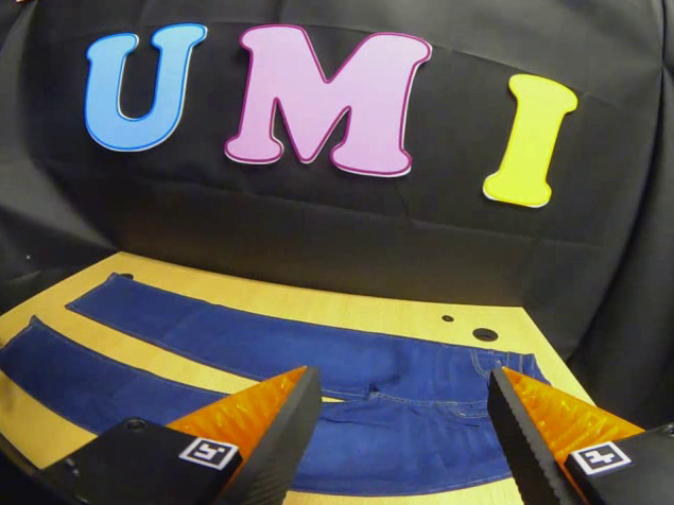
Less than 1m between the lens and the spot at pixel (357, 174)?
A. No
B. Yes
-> B
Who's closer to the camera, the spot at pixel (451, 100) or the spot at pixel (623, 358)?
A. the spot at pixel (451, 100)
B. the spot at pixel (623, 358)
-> A
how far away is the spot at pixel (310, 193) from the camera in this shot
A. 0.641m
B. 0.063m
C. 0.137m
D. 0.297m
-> A
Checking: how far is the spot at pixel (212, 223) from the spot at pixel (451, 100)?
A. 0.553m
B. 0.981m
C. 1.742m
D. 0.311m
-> A
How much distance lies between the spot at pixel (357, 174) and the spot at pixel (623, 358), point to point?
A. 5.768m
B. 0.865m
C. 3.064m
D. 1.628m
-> B
